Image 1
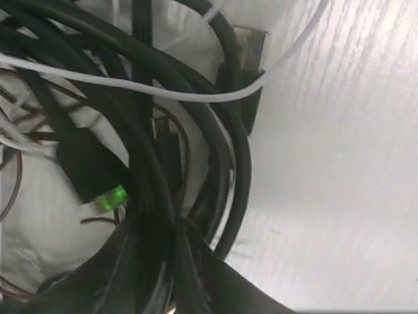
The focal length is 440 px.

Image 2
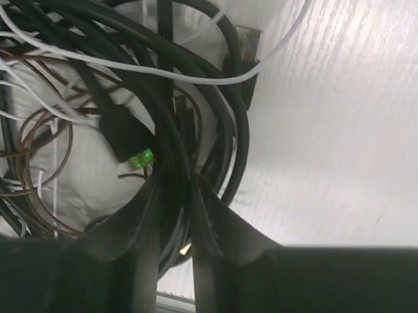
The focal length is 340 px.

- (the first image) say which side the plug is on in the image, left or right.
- Left.
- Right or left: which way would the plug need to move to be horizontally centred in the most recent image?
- Right.
